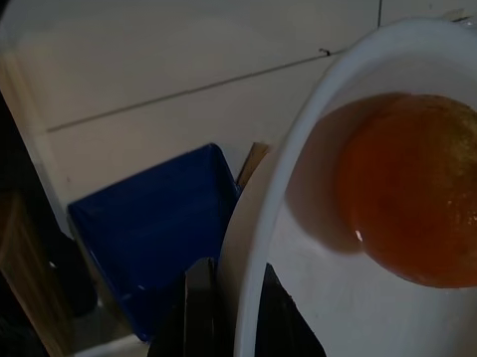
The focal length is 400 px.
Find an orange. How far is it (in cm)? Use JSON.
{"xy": [427, 191], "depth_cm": 11.0}
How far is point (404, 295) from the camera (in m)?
0.157
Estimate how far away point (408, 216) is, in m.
0.113
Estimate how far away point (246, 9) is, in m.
0.579
